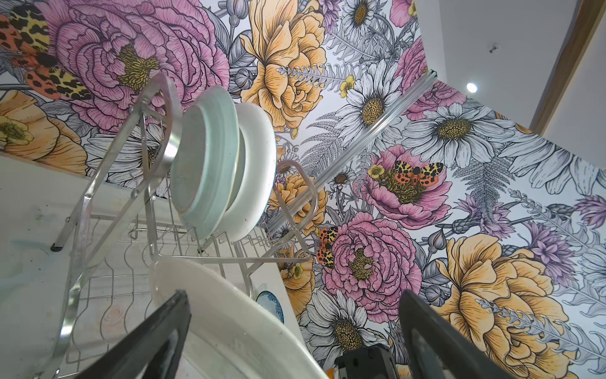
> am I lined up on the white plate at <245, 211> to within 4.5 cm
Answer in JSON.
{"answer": false}
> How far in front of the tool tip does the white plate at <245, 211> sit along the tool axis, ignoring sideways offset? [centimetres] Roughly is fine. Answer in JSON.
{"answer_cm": 17}
